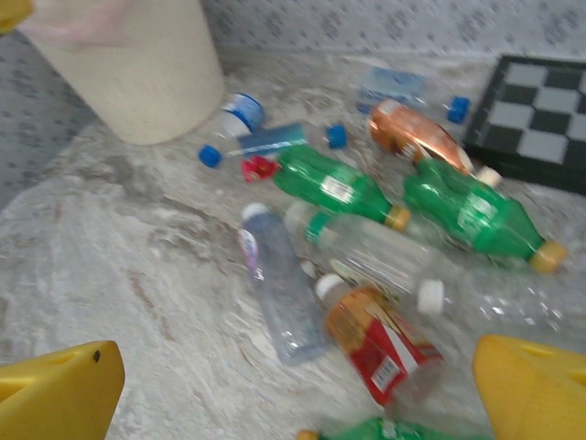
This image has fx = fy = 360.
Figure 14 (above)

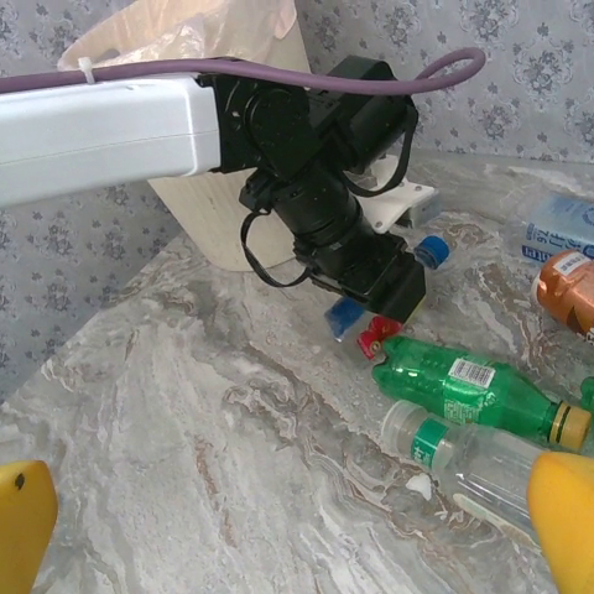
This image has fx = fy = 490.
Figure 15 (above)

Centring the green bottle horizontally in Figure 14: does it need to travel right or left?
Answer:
Left
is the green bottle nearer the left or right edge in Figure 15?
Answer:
Right
